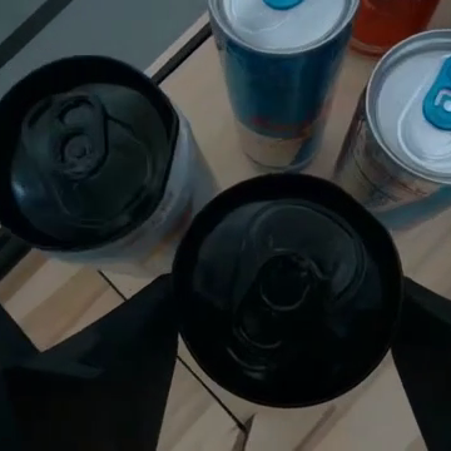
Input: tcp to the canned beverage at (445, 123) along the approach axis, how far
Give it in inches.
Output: 1 in along the approach axis.
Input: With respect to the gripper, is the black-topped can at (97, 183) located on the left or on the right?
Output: Left, that's it.
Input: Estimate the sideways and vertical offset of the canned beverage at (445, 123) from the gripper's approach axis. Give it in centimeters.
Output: Move the gripper 4 cm right and 4 cm up.
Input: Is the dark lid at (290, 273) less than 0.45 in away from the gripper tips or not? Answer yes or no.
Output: No
